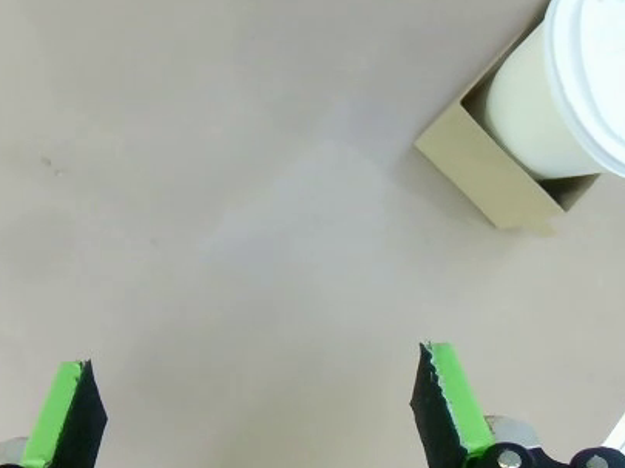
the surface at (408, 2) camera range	37.1 cm
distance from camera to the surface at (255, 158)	35.4 cm
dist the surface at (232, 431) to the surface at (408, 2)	31.5 cm
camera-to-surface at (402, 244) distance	35.9 cm
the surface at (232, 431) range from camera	34.2 cm
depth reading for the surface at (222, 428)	34.1 cm
